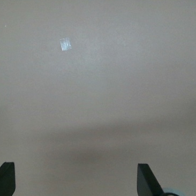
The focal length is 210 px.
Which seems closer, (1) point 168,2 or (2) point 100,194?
(1) point 168,2

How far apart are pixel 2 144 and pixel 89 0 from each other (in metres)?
0.434

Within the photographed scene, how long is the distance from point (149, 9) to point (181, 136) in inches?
13.03

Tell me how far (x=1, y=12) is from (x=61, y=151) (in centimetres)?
39.2

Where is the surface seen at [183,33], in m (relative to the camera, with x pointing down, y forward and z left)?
(-0.162, 0.520, -0.215)

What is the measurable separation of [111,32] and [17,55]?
24.7 centimetres

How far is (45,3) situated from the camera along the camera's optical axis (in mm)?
512

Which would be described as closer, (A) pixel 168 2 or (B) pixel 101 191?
(A) pixel 168 2

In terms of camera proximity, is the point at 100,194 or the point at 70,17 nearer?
the point at 70,17

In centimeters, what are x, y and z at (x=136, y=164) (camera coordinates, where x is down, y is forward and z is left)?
(16.9, 54.4, -9.8)

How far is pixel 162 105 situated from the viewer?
0.533 metres

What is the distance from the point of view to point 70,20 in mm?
516

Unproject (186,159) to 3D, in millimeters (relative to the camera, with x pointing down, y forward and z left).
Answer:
(158, 543, -226)

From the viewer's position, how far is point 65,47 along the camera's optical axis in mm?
521

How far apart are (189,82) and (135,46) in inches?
6.40

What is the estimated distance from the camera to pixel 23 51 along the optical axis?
0.521 m

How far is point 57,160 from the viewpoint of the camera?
0.542m

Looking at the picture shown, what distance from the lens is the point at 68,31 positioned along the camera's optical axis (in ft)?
1.699

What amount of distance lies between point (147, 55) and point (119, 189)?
1.152ft

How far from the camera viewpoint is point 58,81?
0.527m

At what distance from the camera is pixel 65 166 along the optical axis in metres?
0.543
